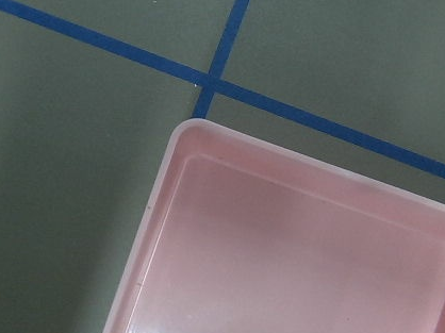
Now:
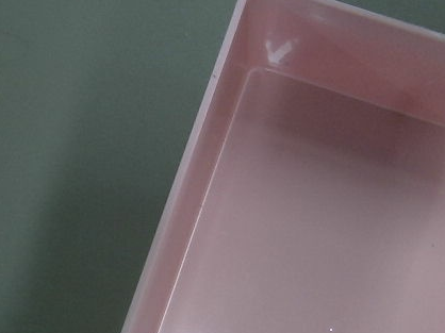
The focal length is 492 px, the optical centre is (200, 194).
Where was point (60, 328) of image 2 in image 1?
out of view
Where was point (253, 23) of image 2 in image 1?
[187, 141]
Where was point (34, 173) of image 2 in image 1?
out of view
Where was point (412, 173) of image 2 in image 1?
[331, 255]
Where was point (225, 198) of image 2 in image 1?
[162, 277]
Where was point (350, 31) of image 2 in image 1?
[273, 158]
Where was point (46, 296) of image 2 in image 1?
out of view
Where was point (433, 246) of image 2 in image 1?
[347, 319]
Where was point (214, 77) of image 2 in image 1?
[149, 207]
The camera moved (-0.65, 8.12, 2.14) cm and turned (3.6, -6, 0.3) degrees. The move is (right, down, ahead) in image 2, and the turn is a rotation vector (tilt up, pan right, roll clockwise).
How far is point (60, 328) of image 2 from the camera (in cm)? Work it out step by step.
Match in image 1: out of view, so can't triangulate
Estimated depth: about 34.1 cm
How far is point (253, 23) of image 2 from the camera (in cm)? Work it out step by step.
Match in image 1: (187, 141)
Lens distortion: small
Without the rotation = (187, 141) rotated by (-3.6, 6, -0.3) degrees = (238, 172)
Disparity in y = 172 - 23 = 149 px
Pixels from centre = 172 - 194 = -22 px
Depth = (focal length * move down - pixels from centre * move ahead) / disparity = (492 * 8.12 - (-22) * 2.14) / 149 = (3995.04 - (-47.08)) / 149 = 4042.12 / 149 = 27.1 cm
